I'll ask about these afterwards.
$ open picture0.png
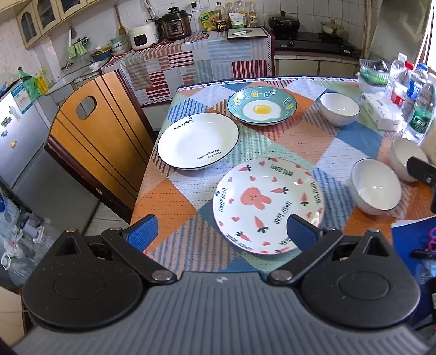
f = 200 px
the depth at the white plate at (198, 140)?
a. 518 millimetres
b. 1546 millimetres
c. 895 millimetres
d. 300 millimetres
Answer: a. 518 millimetres
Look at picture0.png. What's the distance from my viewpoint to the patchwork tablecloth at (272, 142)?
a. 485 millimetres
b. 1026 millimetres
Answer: a. 485 millimetres
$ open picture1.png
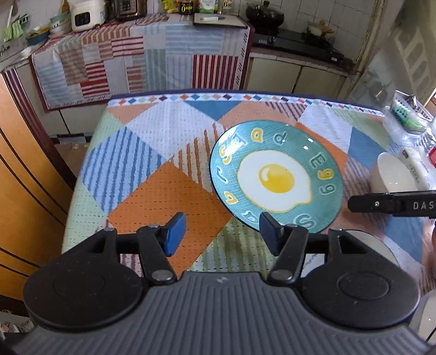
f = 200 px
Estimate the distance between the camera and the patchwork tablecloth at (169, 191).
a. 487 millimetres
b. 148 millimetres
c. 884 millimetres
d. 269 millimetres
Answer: d. 269 millimetres
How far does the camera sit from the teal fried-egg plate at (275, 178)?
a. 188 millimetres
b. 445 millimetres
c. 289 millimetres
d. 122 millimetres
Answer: c. 289 millimetres
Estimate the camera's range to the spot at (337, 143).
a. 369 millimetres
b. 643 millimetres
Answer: a. 369 millimetres
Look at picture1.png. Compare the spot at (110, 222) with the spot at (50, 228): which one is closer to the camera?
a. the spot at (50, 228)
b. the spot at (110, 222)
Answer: b. the spot at (110, 222)
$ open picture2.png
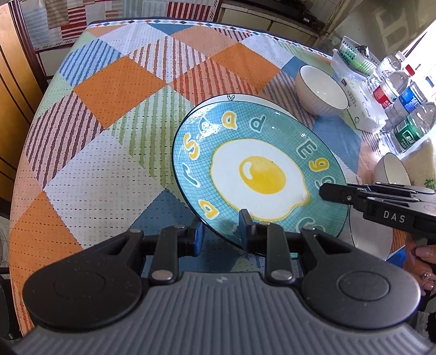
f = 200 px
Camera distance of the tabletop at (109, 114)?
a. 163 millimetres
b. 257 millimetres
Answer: b. 257 millimetres
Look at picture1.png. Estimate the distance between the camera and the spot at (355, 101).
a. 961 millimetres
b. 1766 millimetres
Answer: a. 961 millimetres
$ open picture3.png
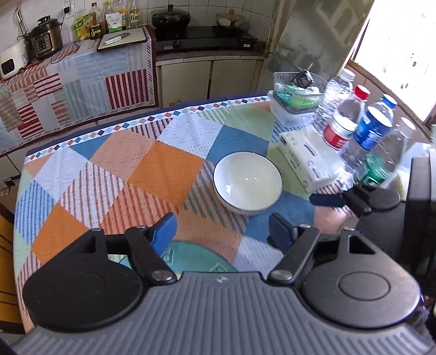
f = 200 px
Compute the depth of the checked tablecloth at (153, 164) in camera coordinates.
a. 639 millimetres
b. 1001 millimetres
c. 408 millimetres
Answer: c. 408 millimetres
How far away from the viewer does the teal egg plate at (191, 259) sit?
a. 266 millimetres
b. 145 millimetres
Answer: a. 266 millimetres
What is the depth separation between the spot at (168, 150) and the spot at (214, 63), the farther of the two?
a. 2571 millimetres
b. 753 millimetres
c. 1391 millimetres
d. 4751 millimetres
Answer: b. 753 millimetres
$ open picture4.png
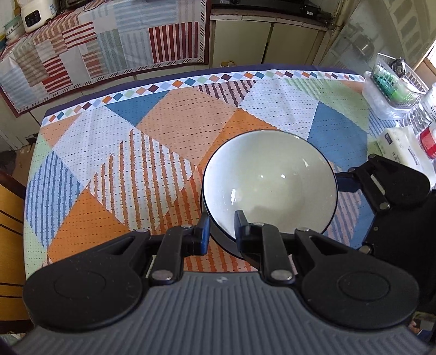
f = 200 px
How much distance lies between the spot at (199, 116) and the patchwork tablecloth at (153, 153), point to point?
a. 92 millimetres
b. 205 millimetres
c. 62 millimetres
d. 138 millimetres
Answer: a. 92 millimetres
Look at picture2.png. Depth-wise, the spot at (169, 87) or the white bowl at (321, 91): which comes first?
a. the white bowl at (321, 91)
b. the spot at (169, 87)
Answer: b. the spot at (169, 87)
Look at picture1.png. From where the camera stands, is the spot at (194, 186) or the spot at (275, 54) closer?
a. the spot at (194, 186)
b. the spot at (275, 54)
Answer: a. the spot at (194, 186)
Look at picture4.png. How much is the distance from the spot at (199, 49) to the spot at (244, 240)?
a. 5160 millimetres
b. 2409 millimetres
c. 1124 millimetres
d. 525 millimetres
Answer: c. 1124 millimetres
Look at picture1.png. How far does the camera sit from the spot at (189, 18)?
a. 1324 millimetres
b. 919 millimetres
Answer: b. 919 millimetres
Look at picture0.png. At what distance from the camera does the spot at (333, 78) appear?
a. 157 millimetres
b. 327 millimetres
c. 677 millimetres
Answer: c. 677 millimetres
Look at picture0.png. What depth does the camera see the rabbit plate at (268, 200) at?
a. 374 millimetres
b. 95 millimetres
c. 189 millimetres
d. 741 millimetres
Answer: a. 374 millimetres
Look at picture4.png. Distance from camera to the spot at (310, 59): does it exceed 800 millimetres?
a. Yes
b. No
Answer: a. Yes
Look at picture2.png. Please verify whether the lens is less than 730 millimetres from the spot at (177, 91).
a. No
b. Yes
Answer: b. Yes
